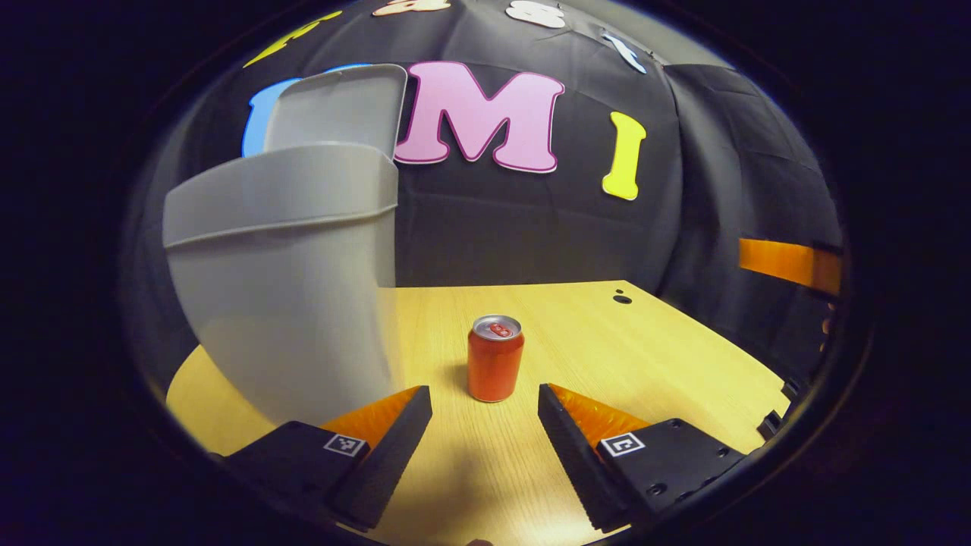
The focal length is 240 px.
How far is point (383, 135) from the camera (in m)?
0.229
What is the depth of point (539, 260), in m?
0.625
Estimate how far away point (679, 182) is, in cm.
55.6
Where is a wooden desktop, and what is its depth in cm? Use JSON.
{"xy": [622, 356], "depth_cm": 37.2}
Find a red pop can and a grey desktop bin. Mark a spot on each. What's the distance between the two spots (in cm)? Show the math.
Red pop can: pixel (495, 359), depth: about 24.7 cm
Grey desktop bin: pixel (281, 280), depth: about 9.5 cm
Offset in the image plane: about 15.4 cm
Depth offset = 24.7 - 9.5 = 15.2 cm
Distance = sqrt(offset in the image plane^2 + depth offset^2) = sqrt(15.4^2 + 15.2^2) = 21.6 cm
